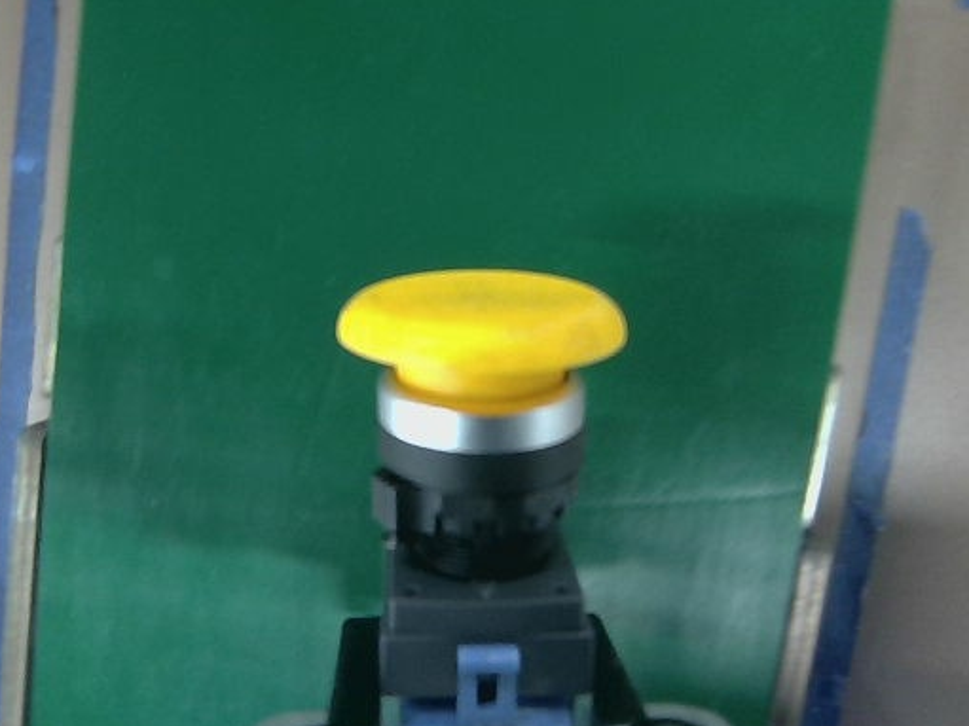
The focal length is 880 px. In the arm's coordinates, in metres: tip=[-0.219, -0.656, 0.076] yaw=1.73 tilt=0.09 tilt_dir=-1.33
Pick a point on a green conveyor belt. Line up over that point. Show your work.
Green conveyor belt: at (340, 95)
Going straight down, the gripper lands at: (469, 674)
Offset right in the picture ≈ -0.026 m
Offset up in the picture ≈ 0.109 m
Picture right, in the arm's axes = (cos(yaw), sin(yaw)) = (cos(1.73), sin(1.73)) = (-0.159, 0.987)
Picture up, in the arm's axes = (-sin(yaw), cos(yaw)) = (-0.987, -0.159)
Move = offset right * picture right + offset up * picture up = -0.026 * (-0.159, 0.987) + 0.109 * (-0.987, -0.159) = (-0.103, -0.043) m
Target = tip + move = (-0.219, -0.656) + (-0.103, -0.043) = (-0.322, -0.699) m
Length of the move = sqrt((-0.103)^2 + (-0.043)^2) = 0.112 m
Lined up to begin with (within 0.02 m)? 0.112 >= 0.02, so no
